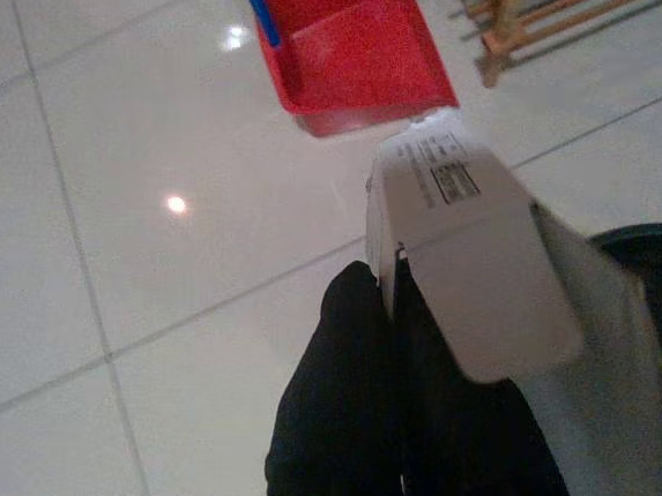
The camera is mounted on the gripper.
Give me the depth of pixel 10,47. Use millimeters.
About 848 millimeters.
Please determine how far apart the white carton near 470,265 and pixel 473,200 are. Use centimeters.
About 2 centimeters.
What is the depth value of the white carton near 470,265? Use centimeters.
About 8 centimeters.
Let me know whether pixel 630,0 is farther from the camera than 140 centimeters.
Nope.
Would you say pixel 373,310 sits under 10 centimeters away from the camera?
Yep.
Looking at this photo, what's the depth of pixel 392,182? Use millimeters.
About 105 millimeters.
